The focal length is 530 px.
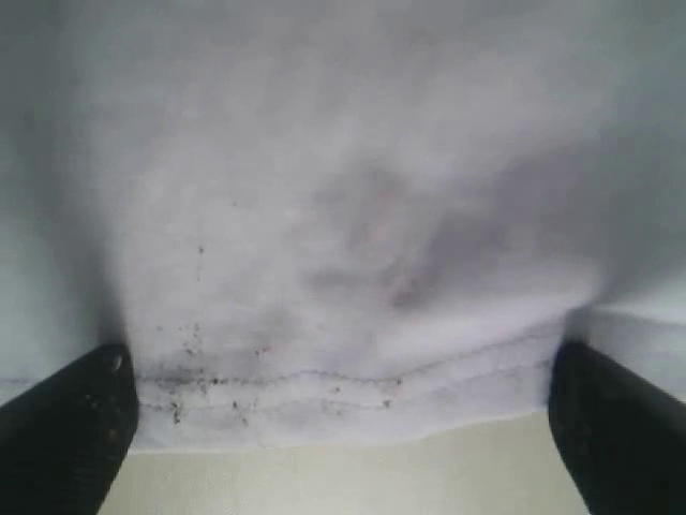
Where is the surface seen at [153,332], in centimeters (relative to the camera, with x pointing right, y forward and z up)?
(-4.0, 11.4, -2.0)

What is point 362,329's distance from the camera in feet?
0.38

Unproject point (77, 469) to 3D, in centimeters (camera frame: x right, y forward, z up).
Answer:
(-4.8, 9.7, -4.2)

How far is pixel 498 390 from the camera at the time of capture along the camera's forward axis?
116 millimetres

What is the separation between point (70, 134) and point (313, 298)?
5.6cm

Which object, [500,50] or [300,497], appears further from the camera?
[300,497]

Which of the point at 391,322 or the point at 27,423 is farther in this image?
the point at 391,322

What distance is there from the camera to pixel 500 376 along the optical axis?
0.12 metres

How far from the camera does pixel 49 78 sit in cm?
9.4

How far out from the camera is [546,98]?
3.79 inches

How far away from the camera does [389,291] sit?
11.1 cm

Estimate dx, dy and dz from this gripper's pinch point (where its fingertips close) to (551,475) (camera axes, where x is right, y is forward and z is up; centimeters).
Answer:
(5.0, 1.0, -2.4)

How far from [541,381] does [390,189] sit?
5.5 cm

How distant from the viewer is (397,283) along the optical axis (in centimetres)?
11.0

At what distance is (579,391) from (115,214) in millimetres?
99

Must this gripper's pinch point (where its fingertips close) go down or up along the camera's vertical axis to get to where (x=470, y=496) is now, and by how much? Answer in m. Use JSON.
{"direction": "down", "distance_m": 0.030}

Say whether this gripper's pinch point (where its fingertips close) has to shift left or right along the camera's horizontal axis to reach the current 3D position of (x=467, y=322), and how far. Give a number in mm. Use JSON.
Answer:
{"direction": "right", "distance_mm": 25}

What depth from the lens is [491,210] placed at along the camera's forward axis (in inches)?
4.12

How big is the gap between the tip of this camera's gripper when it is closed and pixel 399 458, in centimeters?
2.4

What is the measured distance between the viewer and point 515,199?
0.341ft

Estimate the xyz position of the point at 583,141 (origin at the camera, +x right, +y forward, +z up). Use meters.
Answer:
(0.045, 0.099, 0.018)

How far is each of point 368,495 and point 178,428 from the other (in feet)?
0.16

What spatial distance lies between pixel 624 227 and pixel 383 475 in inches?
3.11
